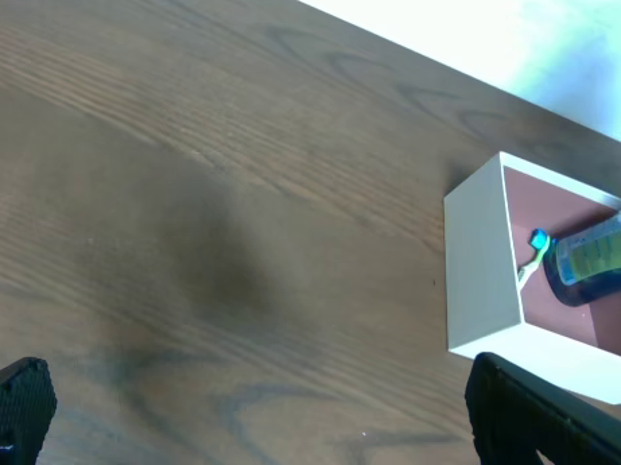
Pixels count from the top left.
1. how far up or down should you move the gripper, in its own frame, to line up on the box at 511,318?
down: 156mm
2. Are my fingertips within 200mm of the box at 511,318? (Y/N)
N
